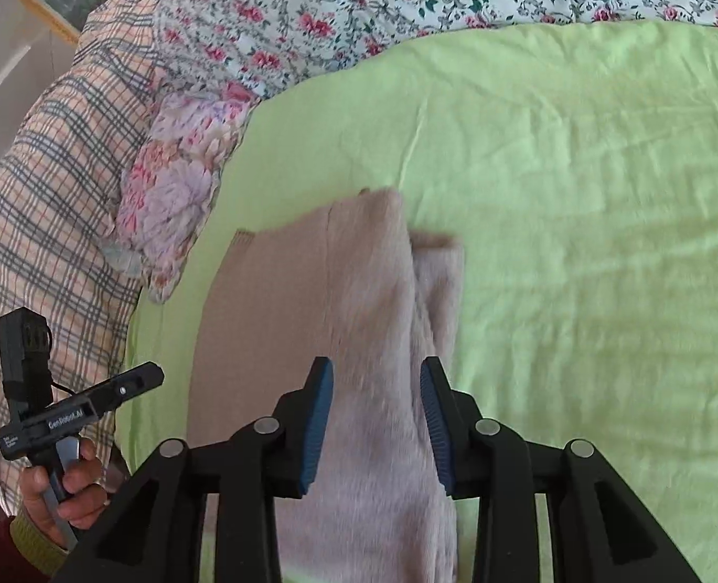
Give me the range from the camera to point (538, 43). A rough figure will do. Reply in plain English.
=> The camera is 210 millimeters from point (538, 43).
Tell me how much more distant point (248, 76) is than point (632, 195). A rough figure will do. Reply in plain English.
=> Roughly 302 millimeters farther from the camera.
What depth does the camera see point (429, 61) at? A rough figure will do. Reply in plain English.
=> Estimated at 281 millimeters.
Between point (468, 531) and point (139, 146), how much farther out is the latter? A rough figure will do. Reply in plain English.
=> Point (139, 146) sits 378 millimeters further back.
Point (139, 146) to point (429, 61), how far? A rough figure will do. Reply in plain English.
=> Just about 578 millimeters.
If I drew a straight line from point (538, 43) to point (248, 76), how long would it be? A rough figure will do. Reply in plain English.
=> About 467 millimeters apart.
